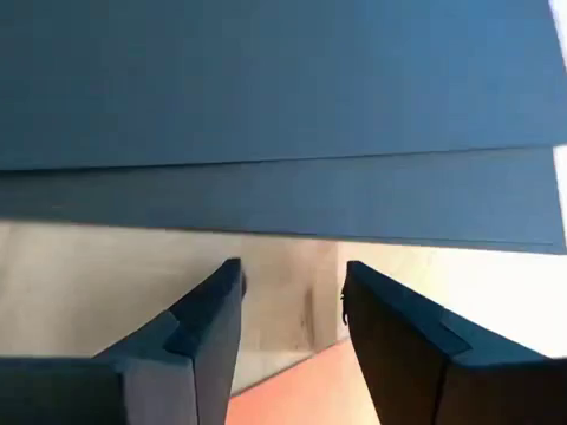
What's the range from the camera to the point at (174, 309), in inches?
Roughly 2.8 in.

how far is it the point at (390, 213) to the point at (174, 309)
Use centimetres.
Roughly 9.3 cm.

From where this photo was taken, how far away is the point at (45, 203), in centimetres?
Roughly 9.9 cm.

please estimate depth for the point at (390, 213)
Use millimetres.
Roughly 141 mm.

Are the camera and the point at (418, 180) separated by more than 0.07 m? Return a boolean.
True

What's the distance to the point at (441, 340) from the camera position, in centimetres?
Roughly 6.5 cm.

